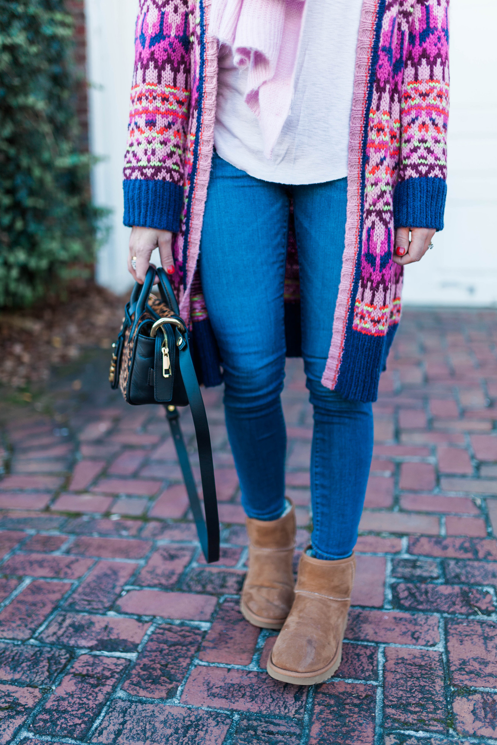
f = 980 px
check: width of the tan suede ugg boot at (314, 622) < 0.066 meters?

Nope.

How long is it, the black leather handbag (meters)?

Estimated 0.52 meters.

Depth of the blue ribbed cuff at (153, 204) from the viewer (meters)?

1.81 meters.

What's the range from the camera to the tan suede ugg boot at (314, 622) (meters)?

The tan suede ugg boot at (314, 622) sits about 1.88 meters away.

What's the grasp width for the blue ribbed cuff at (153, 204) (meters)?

0.11 meters

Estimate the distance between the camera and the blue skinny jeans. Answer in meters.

I'd say 1.86 meters.

